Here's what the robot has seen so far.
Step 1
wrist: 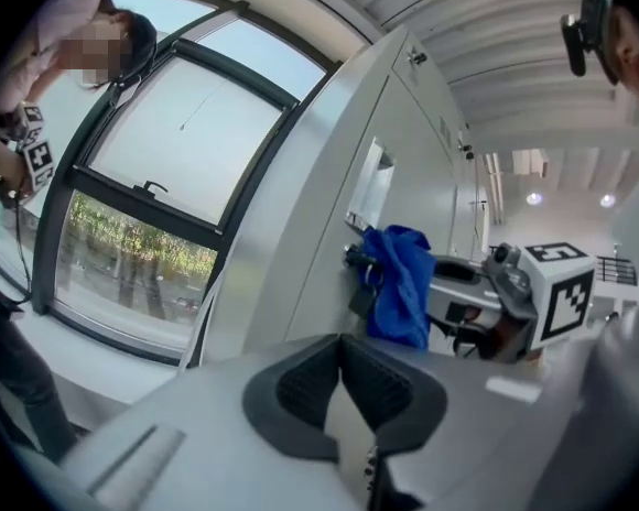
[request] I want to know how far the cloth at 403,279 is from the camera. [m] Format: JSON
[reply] {"value_m": 0.115}
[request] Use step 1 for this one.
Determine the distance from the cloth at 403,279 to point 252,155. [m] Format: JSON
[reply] {"value_m": 0.864}
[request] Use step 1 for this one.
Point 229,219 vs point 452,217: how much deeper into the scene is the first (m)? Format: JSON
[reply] {"value_m": 0.395}
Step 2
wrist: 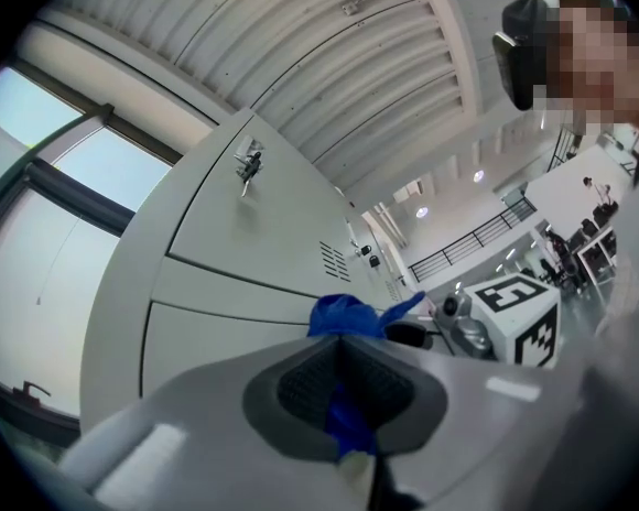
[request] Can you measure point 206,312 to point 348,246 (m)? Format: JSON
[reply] {"value_m": 0.308}
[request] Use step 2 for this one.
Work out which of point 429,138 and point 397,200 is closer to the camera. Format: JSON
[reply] {"value": "point 429,138"}
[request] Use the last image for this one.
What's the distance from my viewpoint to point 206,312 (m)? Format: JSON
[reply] {"value_m": 0.094}
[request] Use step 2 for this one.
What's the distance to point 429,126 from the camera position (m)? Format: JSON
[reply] {"value_m": 1.191}
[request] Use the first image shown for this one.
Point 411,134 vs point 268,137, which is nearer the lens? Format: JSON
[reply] {"value": "point 411,134"}
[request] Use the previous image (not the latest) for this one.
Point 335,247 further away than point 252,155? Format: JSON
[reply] {"value": false}
